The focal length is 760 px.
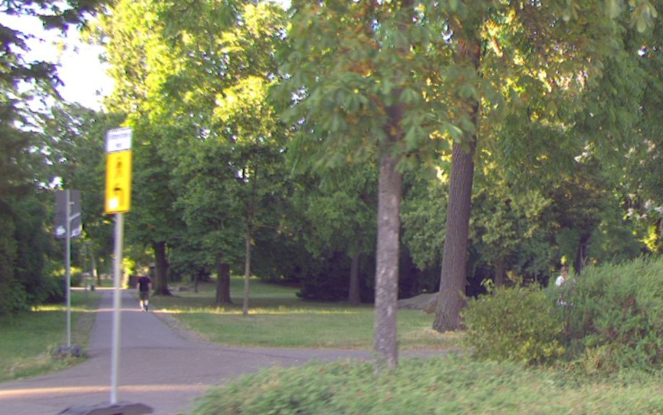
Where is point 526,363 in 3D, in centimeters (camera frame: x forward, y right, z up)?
(963, 256, -195)

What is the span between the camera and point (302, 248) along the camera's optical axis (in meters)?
47.9

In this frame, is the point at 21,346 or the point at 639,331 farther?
the point at 21,346

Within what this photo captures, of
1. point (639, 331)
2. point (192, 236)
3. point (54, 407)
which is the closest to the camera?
point (54, 407)

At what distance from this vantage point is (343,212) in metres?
39.7

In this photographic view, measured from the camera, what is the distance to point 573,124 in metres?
10.8

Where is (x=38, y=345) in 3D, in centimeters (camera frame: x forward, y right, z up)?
(1609, -582, -272)

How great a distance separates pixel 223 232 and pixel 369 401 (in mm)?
31988

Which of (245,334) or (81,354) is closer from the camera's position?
(81,354)

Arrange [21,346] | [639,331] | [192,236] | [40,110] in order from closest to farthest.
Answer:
[639,331] < [21,346] < [192,236] < [40,110]

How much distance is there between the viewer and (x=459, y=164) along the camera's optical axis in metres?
19.4

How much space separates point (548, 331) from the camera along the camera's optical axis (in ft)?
32.5

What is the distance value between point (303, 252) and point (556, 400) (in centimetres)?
4090

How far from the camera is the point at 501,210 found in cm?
2986

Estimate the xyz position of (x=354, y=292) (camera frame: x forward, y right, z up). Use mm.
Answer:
(47623, 1494, -5112)

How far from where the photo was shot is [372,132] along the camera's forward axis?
742 cm

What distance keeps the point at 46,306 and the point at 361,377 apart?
28046mm

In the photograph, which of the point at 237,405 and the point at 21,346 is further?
the point at 21,346

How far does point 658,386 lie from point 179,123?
3166cm

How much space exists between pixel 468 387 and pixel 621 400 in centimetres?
142

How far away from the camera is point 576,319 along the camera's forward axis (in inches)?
411

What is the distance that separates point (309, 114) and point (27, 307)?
22.0 metres

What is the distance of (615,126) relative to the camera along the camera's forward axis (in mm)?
10566
